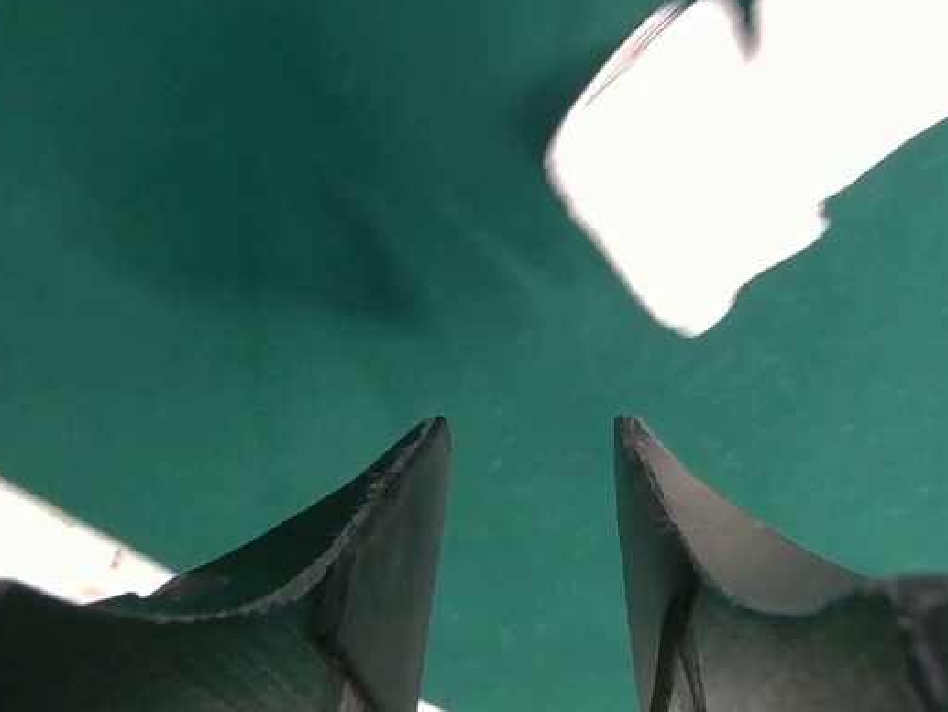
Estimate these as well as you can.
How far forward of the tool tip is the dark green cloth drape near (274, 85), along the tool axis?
3.4 centimetres.
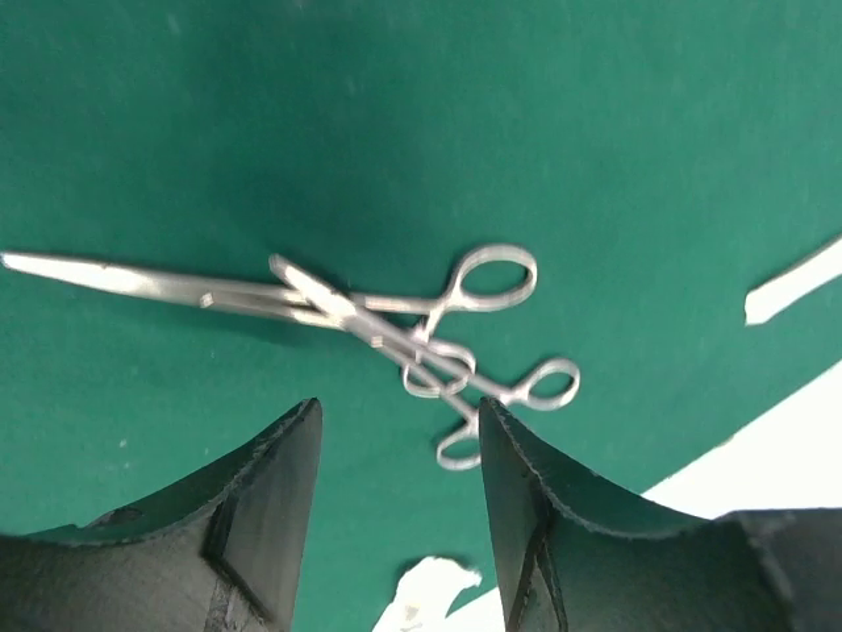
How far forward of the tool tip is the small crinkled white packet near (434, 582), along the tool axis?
0.7 centimetres.
